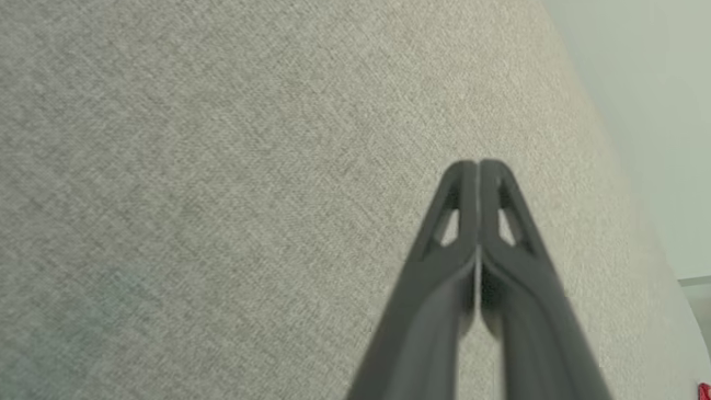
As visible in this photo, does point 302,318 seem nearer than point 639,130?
Yes

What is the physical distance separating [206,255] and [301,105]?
0.058m

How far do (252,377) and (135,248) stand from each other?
0.169 ft

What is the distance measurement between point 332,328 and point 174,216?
64mm

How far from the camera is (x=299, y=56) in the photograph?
0.190 m

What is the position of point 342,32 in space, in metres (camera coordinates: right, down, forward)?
(-0.005, -0.064, 0.205)

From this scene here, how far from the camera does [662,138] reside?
0.759 m

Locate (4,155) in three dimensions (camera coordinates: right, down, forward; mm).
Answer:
(-79, -11, 136)

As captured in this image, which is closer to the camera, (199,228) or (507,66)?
(199,228)

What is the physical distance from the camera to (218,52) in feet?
0.559

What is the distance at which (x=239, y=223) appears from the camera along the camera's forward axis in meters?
0.171

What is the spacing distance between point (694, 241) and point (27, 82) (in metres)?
1.001

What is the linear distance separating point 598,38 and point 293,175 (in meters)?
0.666

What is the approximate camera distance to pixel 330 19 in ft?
0.664

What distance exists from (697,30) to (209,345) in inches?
28.72

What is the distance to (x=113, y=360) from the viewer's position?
0.491 feet

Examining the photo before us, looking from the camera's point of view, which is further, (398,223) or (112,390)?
(398,223)

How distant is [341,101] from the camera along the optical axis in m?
0.201

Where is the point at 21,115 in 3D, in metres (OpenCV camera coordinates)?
(-0.077, -0.020, 0.138)

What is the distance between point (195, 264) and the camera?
0.532 ft

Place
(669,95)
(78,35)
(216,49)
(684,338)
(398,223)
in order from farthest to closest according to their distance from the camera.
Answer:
(669,95) > (684,338) > (398,223) > (216,49) > (78,35)

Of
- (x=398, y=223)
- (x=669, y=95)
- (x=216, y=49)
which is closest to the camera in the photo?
(x=216, y=49)

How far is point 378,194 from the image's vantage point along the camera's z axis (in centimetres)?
20.7
